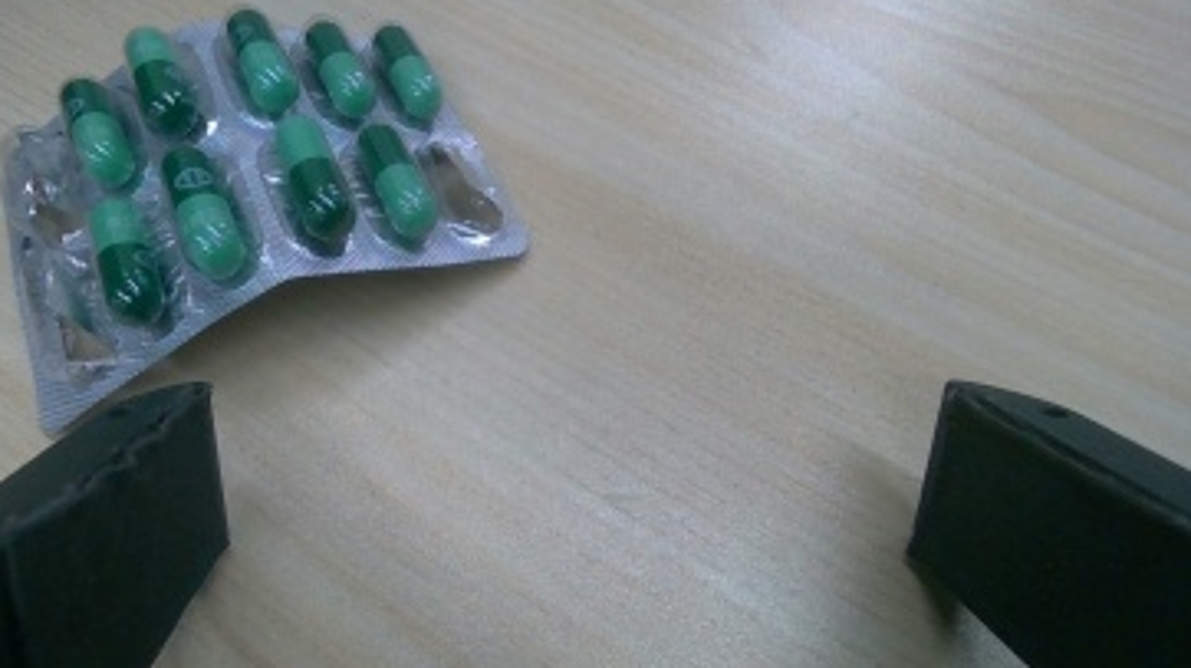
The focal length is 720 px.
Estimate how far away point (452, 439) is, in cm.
10.3
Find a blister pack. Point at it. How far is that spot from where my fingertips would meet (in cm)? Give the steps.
Where the fingertips would meet: at (555, 393), depth ≈ 11.2 cm
Blister pack: at (264, 162), depth ≈ 10.4 cm
Ahead = object depth - fingertip depth = 10.4 - 11.2 = -0.8 cm
Right of the fingertips ≈ -4.3 cm
Down from the fingertips ≈ -3.4 cm
Straight-line distance = √(ahead² + right² + down²) = √((-0.8)² + (-4.3)² + (-3.4)²) = 5.5 cm
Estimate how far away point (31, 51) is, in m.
0.141
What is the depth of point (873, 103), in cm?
13.1
